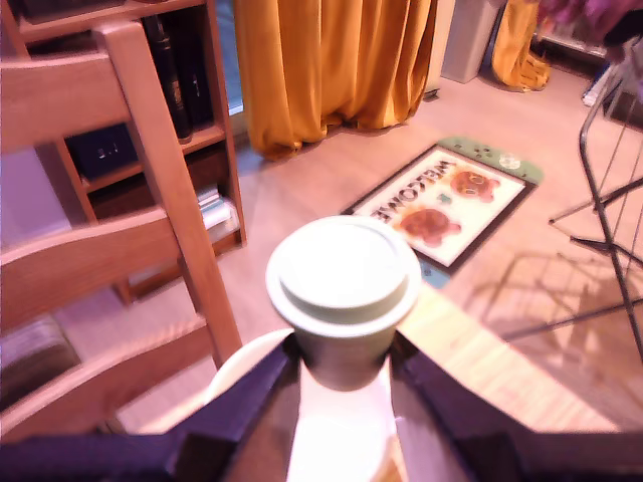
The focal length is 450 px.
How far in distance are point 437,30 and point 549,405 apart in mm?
1972

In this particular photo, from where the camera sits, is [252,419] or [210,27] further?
[210,27]

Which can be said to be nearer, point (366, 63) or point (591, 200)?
point (591, 200)

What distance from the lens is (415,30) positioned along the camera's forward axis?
1.74m

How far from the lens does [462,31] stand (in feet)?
7.35

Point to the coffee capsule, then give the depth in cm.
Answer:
[343,290], 9.9 cm

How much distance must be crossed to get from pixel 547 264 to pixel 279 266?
4.865ft

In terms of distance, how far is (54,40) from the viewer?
2.819 ft

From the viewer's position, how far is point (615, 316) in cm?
125.9

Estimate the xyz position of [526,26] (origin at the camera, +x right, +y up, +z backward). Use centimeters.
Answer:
(97.0, 105.1, -218.9)

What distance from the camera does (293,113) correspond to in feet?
5.79

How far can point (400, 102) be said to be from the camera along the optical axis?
1.98 meters

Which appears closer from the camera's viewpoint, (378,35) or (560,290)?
(560,290)

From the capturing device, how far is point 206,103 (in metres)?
1.18

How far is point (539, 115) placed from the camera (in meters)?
2.13

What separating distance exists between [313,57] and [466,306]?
98.2 cm

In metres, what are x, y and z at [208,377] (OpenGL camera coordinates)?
(-0.288, -0.327, -1.126)

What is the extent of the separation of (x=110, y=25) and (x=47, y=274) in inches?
7.63
